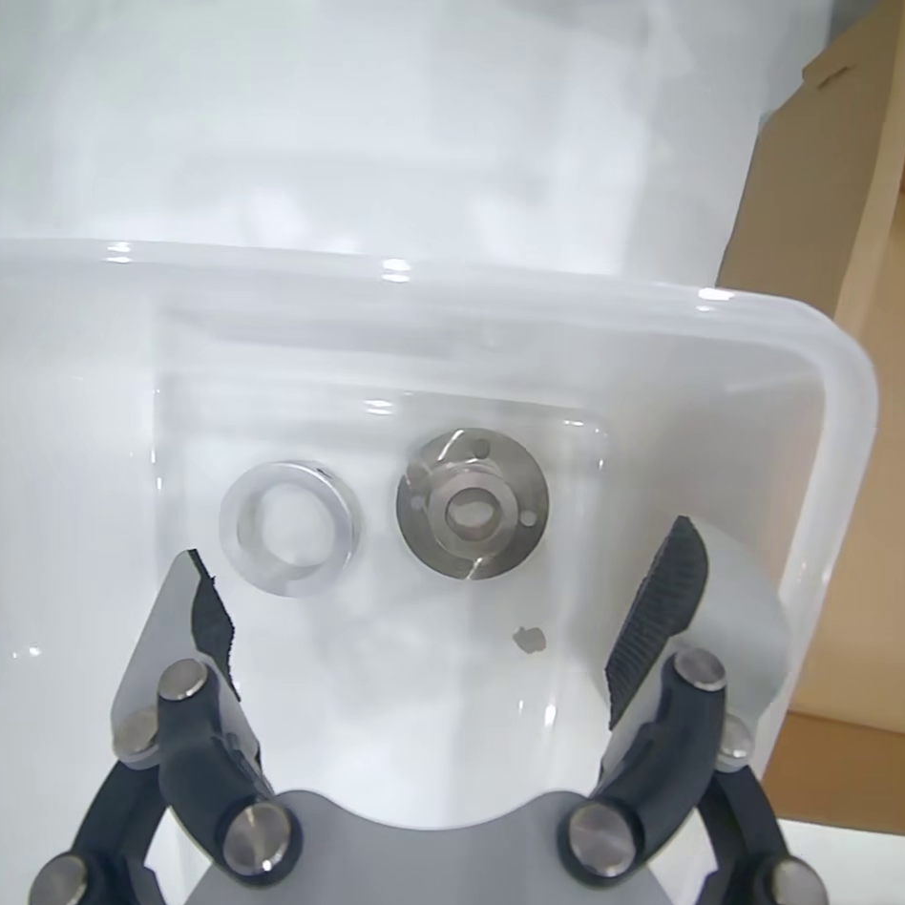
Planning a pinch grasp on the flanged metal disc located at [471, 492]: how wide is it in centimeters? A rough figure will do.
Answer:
6
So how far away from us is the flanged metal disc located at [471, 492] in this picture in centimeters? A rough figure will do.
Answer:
18
